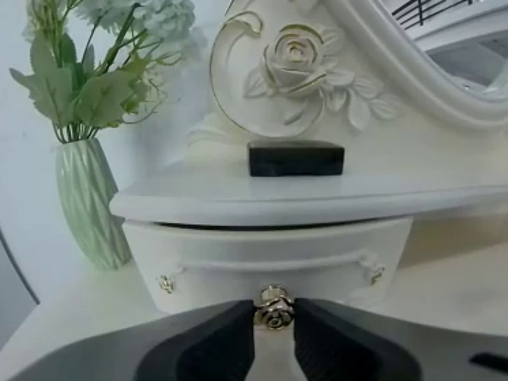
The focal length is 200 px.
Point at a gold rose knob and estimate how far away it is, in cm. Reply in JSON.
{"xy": [274, 308], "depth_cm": 9.9}
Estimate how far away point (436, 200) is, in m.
0.101
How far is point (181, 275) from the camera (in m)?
0.108
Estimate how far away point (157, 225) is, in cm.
10.0
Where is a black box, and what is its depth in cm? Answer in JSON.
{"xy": [297, 158], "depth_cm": 12.4}
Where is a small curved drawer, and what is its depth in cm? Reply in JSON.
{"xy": [268, 253], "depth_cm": 10.3}
